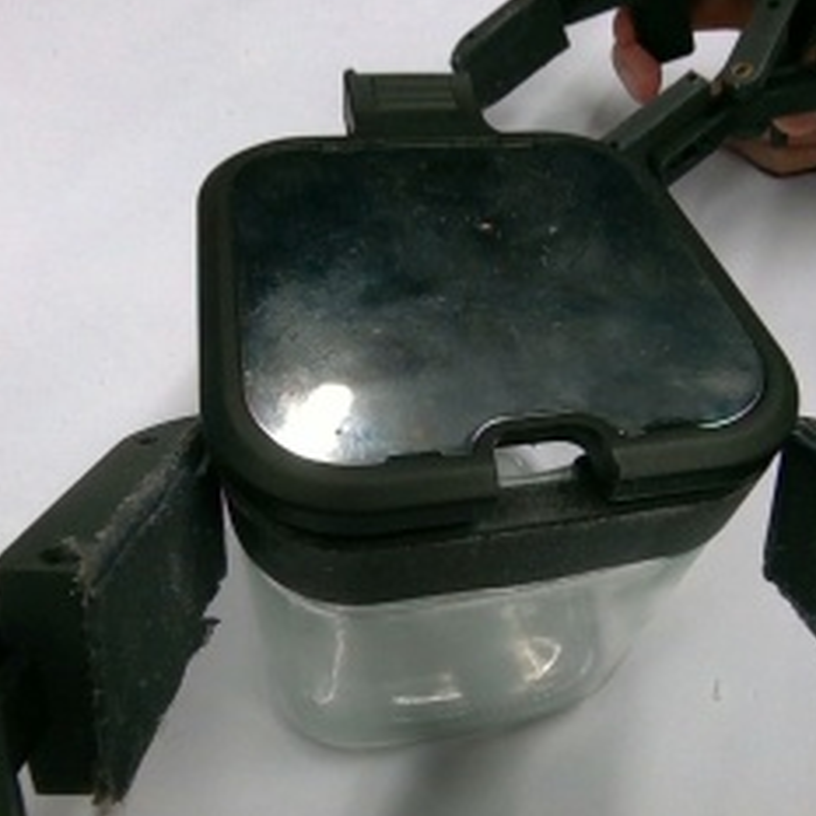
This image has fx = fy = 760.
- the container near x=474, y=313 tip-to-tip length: 121 mm
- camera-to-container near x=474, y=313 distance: 103 mm
